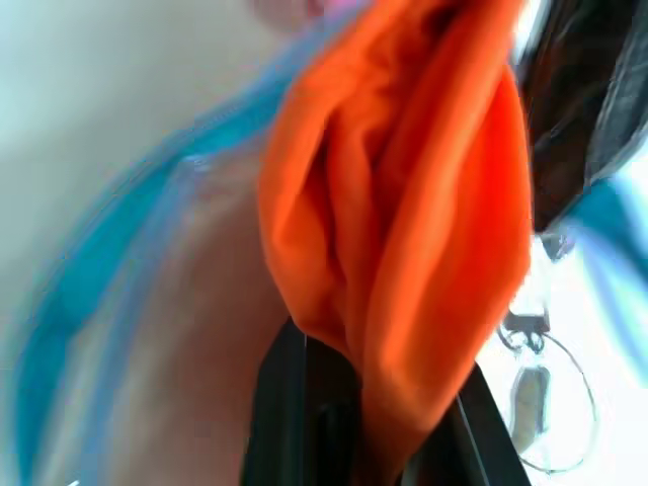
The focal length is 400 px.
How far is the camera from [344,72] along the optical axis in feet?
0.20

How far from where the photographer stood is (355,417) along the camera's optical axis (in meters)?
0.06

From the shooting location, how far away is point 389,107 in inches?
2.42

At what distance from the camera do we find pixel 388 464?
0.06m

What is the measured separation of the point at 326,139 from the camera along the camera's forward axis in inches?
2.48

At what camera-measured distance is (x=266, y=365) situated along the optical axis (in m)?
0.06

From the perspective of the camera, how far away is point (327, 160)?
63 mm

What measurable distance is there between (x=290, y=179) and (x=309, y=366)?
0.03 meters

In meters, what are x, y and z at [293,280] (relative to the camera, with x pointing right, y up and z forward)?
(-0.004, -0.006, 0.063)

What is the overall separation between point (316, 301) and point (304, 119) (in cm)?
2.8

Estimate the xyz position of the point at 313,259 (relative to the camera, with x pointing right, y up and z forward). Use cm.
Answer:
(-0.1, -0.3, 6.2)

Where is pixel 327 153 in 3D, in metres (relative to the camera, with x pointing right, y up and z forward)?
(0.001, 0.014, 0.063)

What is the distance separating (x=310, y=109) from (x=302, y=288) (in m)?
0.03

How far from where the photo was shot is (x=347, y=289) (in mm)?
61

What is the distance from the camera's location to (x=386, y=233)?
60 mm

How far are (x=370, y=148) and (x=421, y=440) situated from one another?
0.04 m
